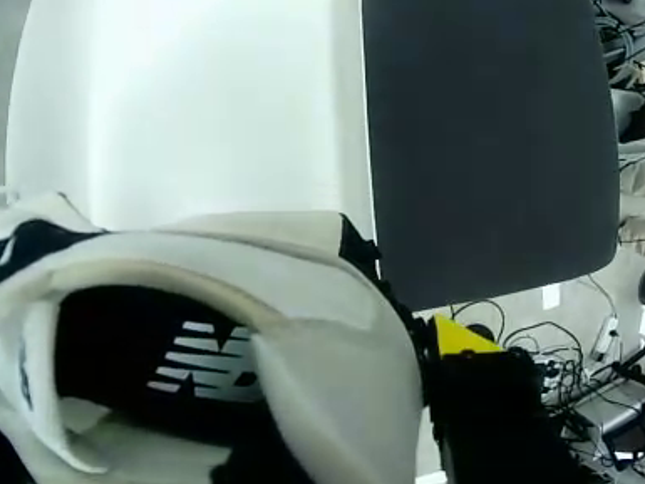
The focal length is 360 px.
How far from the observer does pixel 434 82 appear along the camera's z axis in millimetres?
341

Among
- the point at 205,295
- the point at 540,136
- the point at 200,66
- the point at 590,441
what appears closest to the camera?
the point at 205,295

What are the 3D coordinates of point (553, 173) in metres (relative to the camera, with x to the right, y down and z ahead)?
(0.282, -0.079, 0.360)

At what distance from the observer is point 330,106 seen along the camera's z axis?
337 mm

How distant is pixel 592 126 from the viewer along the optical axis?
354 millimetres

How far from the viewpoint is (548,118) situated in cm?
35.1

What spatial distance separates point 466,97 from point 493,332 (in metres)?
1.098

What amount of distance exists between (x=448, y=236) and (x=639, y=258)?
1608mm

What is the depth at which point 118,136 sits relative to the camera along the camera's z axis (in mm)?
333

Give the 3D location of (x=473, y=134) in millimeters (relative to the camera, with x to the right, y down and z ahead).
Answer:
(165, -118, 350)

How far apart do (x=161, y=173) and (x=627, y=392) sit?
185.5 centimetres

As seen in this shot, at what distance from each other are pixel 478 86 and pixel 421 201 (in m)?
0.152

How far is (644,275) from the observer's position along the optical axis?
3.941 feet

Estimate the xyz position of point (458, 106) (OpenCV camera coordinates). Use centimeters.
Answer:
(14.6, -14.9, 34.5)

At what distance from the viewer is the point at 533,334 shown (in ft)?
3.949

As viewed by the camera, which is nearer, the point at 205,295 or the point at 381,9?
the point at 205,295

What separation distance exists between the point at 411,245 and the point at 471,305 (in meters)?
0.948

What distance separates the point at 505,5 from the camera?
1.079 ft

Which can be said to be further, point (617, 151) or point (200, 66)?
point (617, 151)

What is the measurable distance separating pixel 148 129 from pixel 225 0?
16.4 cm

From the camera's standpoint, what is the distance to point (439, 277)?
0.369m

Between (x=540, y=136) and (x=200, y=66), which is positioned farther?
(x=540, y=136)

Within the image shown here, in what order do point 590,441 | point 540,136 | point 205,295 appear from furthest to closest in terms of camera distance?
point 590,441
point 540,136
point 205,295
